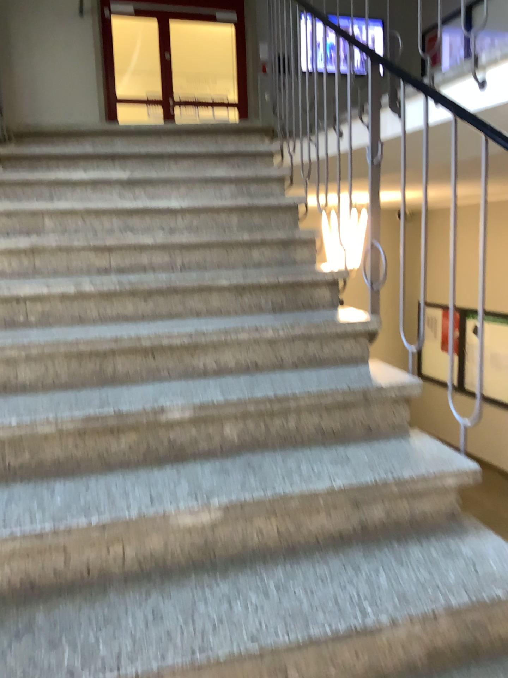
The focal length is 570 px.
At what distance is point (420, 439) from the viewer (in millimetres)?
1711

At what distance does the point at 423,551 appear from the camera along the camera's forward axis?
4.62 feet

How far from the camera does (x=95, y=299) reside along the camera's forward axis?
2.17 metres

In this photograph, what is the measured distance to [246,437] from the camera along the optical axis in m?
1.72

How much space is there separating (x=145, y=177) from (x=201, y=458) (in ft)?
6.03

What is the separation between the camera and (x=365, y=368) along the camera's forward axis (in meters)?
1.94

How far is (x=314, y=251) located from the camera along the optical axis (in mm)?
2418

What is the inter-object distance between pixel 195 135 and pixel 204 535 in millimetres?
2680

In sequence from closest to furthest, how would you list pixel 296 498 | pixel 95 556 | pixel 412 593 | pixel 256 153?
pixel 412 593
pixel 95 556
pixel 296 498
pixel 256 153

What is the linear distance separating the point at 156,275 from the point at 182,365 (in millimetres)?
454

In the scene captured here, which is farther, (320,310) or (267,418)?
(320,310)

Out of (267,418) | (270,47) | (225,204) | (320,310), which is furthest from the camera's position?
(270,47)

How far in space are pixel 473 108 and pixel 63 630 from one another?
2.43 meters

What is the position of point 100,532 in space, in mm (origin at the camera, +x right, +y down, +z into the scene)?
(-366, 482, 1361)

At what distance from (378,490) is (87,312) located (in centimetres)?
128

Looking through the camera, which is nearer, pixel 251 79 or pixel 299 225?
pixel 299 225

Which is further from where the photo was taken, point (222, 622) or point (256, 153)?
point (256, 153)

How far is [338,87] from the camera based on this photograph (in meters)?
3.14

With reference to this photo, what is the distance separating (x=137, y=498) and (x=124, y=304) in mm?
964

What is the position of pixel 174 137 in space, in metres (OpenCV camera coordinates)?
(-0.47, -1.17, 3.44)

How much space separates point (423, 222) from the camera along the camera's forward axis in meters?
1.78

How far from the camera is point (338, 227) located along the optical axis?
2328 mm

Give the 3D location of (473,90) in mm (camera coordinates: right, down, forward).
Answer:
(950, -1038, 2438)
